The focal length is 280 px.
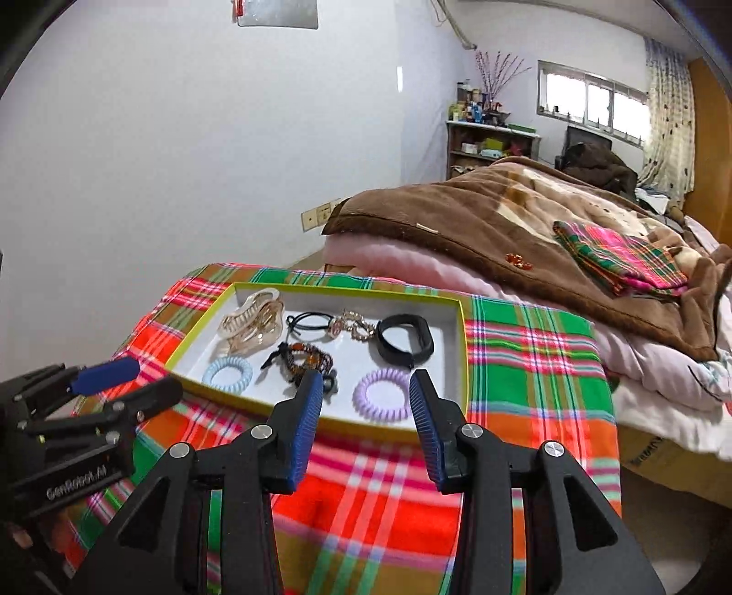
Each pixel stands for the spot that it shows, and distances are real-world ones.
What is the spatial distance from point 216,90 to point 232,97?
0.069m

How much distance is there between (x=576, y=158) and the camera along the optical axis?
141.6cm

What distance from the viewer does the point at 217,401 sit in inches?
8.90

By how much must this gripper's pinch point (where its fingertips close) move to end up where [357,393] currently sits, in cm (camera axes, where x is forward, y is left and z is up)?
(10.2, 0.6, -3.7)

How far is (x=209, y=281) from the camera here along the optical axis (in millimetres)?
399

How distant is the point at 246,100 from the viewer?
738mm

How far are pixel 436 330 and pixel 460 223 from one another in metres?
0.292

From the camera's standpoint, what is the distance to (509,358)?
25.3 centimetres

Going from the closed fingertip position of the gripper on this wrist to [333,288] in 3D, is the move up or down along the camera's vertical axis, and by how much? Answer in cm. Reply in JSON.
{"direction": "up", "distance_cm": 5.8}

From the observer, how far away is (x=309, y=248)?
129.1 cm

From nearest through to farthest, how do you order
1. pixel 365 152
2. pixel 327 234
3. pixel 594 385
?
pixel 594 385 → pixel 327 234 → pixel 365 152

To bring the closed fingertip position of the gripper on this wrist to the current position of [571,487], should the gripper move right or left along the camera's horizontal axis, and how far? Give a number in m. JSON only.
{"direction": "right", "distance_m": 0.056}

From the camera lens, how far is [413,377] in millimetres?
118

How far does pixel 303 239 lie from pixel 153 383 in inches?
46.57

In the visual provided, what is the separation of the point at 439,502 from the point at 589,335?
26.8 centimetres

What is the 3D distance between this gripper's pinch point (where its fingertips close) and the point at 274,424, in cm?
5.7

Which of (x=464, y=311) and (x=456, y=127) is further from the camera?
(x=456, y=127)

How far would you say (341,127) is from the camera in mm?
1126

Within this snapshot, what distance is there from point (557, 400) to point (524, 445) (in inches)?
2.48

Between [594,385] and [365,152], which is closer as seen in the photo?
[594,385]

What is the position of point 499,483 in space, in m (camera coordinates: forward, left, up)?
(0.055, -0.034, -0.044)

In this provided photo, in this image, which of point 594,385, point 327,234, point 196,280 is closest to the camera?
point 594,385

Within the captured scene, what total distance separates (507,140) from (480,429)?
2.394 metres

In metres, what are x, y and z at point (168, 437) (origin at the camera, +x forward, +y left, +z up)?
(0.197, 0.183, -0.122)

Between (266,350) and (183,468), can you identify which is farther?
(266,350)

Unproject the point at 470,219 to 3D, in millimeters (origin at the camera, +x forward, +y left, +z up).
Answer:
(506, -210, 171)

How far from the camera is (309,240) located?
127.4 centimetres
